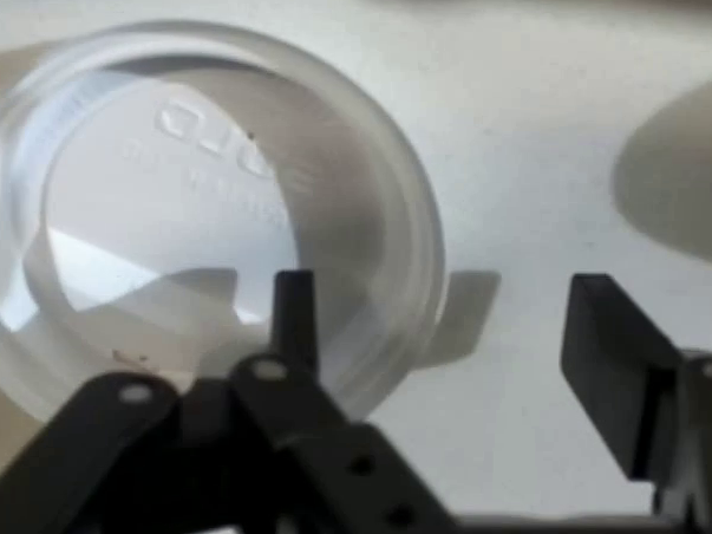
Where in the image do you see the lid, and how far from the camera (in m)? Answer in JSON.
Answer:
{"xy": [180, 194], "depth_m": 0.166}

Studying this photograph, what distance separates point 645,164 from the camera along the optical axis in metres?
0.171

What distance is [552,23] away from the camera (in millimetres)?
156

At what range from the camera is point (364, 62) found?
15.8 cm

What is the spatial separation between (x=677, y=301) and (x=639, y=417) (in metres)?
0.055

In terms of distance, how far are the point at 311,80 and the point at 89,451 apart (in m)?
0.082

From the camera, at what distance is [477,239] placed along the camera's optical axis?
17.7 cm

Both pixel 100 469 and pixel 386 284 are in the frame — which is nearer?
pixel 100 469

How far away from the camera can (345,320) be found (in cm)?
17.9

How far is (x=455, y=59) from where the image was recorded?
0.520 ft

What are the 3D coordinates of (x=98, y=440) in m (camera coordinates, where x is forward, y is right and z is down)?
(0.105, -0.032, 0.021)

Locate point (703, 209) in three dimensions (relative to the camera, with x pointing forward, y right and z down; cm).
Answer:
(17.6, 6.7, -1.1)

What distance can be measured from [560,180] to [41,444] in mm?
110

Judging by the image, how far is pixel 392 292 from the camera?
0.177 m

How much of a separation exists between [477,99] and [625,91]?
0.088ft

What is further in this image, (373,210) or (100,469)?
(373,210)

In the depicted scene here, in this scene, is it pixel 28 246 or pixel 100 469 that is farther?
pixel 28 246

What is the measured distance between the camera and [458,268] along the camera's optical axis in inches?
7.08
